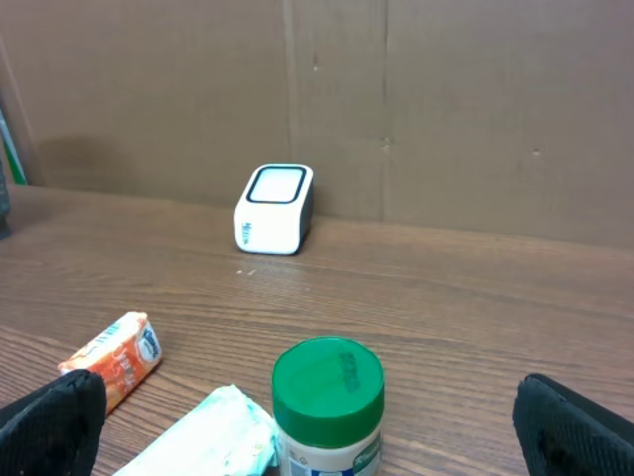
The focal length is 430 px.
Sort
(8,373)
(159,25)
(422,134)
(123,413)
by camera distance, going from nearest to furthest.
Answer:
(123,413) < (8,373) < (422,134) < (159,25)

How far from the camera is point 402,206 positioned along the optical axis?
0.635 metres

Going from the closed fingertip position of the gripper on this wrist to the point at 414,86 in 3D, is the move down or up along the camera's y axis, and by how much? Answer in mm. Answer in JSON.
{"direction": "up", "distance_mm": 233}

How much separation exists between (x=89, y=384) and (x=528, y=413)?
9.2 centimetres

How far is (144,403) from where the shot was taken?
0.343 metres

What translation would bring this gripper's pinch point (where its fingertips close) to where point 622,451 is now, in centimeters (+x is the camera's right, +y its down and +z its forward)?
(4.6, -0.3, -3.2)

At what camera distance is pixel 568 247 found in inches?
21.67

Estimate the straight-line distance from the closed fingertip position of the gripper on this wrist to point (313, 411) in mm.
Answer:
142

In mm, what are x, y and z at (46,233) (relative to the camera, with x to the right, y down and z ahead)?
(-429, -7, 670)

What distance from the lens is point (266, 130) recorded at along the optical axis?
669mm

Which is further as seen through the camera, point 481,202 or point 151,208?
point 151,208

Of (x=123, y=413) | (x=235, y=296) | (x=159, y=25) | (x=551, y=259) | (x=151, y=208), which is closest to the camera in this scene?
(x=123, y=413)

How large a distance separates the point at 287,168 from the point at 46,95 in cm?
56.3

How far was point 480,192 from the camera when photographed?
584 mm

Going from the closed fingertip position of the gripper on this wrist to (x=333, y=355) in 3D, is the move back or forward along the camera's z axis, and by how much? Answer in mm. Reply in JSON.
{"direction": "forward", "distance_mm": 167}

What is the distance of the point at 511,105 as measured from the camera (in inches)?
20.79

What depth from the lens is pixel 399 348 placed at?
390mm

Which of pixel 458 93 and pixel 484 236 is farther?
pixel 484 236

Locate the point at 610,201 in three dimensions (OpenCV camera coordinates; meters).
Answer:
(0.363, -0.045, 0.530)

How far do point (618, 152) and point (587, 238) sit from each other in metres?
0.114

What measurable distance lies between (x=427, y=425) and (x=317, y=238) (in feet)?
1.101

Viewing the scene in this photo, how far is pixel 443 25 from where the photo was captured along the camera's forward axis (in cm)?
52.1

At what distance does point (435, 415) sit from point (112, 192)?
77.1cm

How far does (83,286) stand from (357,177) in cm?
39.7

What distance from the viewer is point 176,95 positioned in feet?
2.326

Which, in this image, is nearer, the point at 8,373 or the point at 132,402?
the point at 132,402

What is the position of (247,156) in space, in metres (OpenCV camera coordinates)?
(-0.114, -0.133, 0.702)
